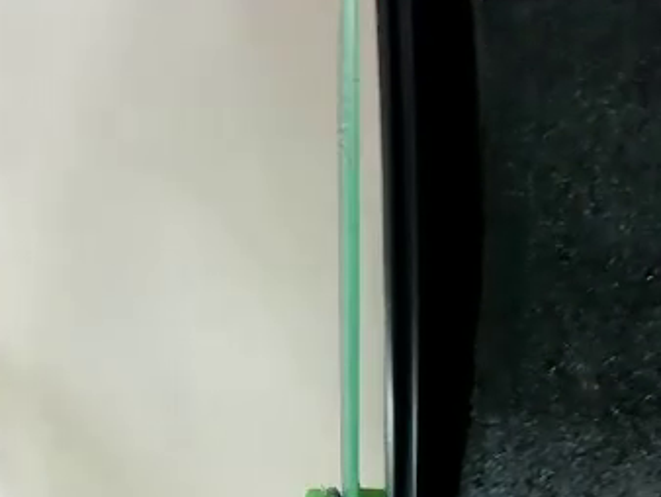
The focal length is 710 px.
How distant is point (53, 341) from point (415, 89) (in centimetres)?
32.2

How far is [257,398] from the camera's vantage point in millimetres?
283

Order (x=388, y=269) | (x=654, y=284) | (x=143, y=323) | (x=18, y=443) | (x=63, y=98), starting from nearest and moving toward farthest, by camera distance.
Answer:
1. (x=654, y=284)
2. (x=388, y=269)
3. (x=143, y=323)
4. (x=63, y=98)
5. (x=18, y=443)

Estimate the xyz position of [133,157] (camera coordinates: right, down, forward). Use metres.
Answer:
(-0.093, -0.045, 0.327)

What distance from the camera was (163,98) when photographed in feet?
1.00

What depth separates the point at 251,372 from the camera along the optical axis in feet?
0.93

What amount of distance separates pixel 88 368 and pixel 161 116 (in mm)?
165

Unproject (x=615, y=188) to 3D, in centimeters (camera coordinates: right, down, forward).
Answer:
(7.0, -1.6, 16.5)

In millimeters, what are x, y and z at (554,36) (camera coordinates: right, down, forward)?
(57, -56, 172)

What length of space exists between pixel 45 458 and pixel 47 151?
22.1cm

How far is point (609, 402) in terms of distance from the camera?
169 millimetres

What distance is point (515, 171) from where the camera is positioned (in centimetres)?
18.4

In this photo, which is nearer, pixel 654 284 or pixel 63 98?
pixel 654 284

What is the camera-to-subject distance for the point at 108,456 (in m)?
0.39

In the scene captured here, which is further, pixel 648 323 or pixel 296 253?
pixel 296 253

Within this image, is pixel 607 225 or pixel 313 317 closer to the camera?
pixel 607 225

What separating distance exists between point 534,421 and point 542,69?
0.10 m

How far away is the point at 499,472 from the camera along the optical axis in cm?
19.4

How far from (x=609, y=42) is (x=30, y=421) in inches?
18.07

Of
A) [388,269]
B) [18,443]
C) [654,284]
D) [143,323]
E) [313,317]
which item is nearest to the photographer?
[654,284]

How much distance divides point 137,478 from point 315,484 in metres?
0.15

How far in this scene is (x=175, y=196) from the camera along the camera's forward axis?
0.31 metres

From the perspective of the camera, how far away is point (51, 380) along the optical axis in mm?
431
